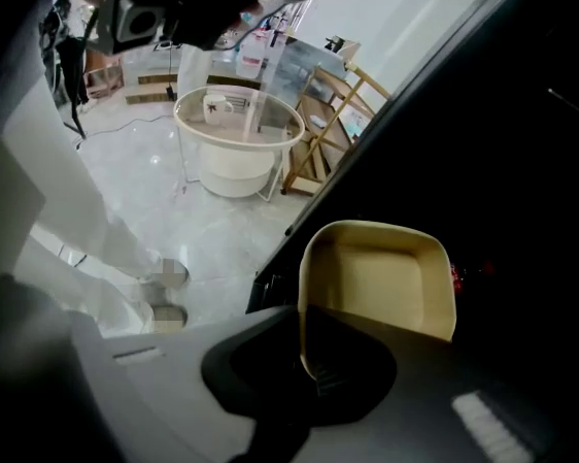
which one is more distant pixel <332, 103> or pixel <211, 147> -> Pixel <332, 103>
Is pixel <201, 247> more distant from the camera than 1.2 m? (Y/N) -> N
Give the depth of pixel <210, 271> relative to the camera. Round it. -> About 0.70 m
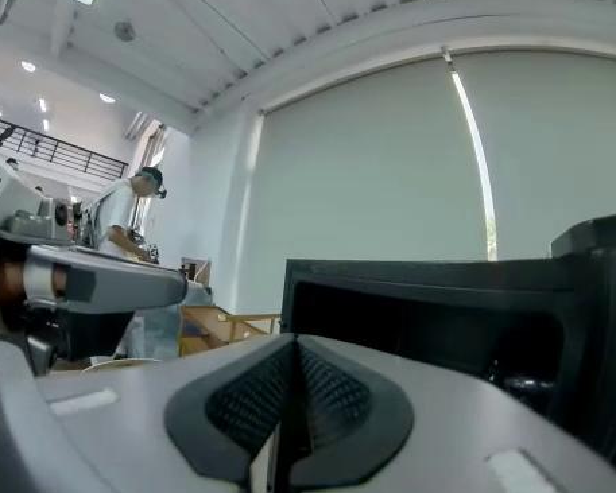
which one is more distant pixel <178, 280> or pixel <336, 57> -> Pixel <336, 57>
Is pixel <290, 255> more distant from the camera than 0.66 m? (Y/N) -> Y
Give the depth of pixel <357, 124> relative to the camera. Round it. -> About 1.30 m
